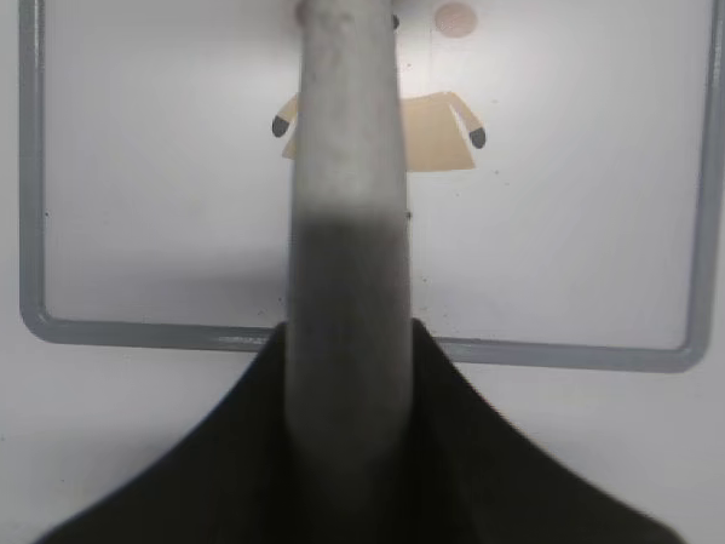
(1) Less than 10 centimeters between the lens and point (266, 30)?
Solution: no
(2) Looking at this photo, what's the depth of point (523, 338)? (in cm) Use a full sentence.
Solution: From the viewpoint of this photo, point (523, 338) is 19.7 centimeters away.
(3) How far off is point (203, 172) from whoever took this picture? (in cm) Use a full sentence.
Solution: The distance between the lens and point (203, 172) is 18.9 centimeters.
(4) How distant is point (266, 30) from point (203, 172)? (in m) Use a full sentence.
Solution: The actual distance between point (203, 172) and point (266, 30) is close to 0.049 meters.
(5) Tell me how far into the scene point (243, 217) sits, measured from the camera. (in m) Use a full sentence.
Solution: Point (243, 217) lies at roughly 0.191 meters from the camera.
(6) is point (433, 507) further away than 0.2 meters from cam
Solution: no
